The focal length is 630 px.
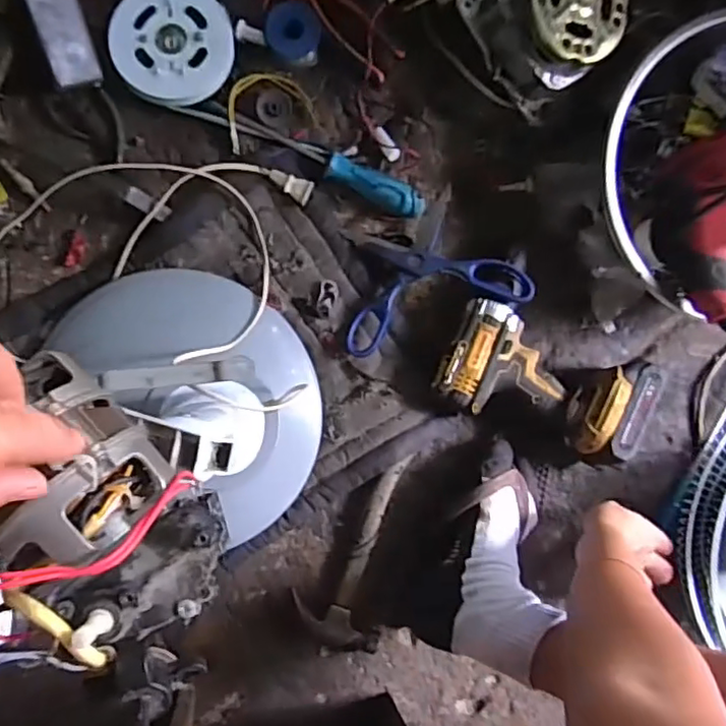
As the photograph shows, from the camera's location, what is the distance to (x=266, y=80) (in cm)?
68.7

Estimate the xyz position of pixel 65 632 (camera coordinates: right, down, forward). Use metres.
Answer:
(-0.106, 0.096, 0.208)

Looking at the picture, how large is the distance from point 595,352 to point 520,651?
0.36 metres

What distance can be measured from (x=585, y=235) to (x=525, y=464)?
0.25 meters

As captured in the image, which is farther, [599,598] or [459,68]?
[459,68]

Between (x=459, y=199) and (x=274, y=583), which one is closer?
(x=274, y=583)

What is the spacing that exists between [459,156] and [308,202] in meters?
0.18

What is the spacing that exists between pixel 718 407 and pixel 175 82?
2.276ft

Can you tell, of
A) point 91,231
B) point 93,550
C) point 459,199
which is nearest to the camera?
point 93,550

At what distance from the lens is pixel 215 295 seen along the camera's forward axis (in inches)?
25.72

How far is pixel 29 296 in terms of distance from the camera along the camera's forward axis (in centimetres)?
64.9

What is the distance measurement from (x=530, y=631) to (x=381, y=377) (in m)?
0.29

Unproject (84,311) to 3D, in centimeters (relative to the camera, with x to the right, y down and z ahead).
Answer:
(-28.9, -5.0, 64.3)

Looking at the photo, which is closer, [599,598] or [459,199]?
[599,598]

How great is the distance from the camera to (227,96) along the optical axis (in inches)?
26.25

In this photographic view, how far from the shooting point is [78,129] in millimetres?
661

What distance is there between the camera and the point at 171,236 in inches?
25.80

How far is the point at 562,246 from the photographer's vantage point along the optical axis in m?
0.72

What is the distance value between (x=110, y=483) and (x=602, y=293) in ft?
2.06

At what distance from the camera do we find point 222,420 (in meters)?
0.58

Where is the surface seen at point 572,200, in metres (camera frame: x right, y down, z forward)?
(0.223, -0.169, 0.716)

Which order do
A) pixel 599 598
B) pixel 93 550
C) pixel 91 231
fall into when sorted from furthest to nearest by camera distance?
pixel 91 231 → pixel 599 598 → pixel 93 550

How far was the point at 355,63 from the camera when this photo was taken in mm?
692
